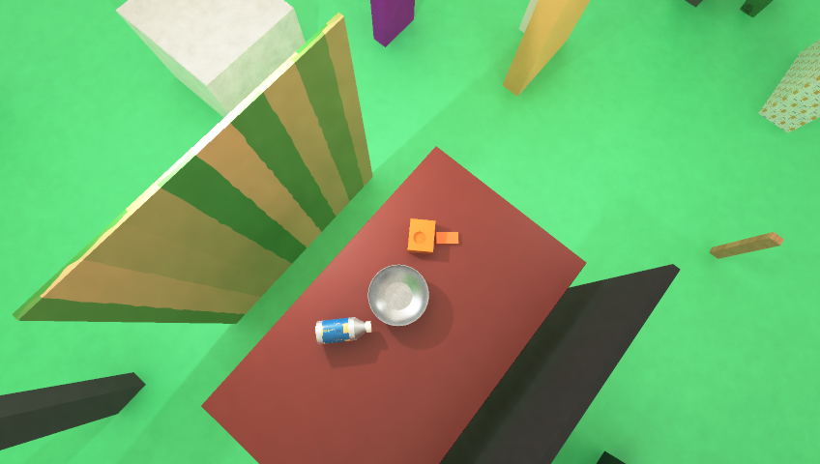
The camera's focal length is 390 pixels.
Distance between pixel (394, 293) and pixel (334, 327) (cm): 19.4 cm
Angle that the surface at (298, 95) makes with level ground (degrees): 90 degrees
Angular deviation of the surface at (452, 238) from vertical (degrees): 87 degrees
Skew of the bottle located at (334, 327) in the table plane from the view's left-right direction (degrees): 7 degrees
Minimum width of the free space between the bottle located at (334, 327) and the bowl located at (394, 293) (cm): 2.2 cm
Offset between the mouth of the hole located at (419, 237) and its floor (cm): 0.6 cm
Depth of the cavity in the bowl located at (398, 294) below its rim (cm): 4.9 cm
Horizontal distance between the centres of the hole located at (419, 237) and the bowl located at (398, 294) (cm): 17.6 cm
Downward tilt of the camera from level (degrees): 76 degrees
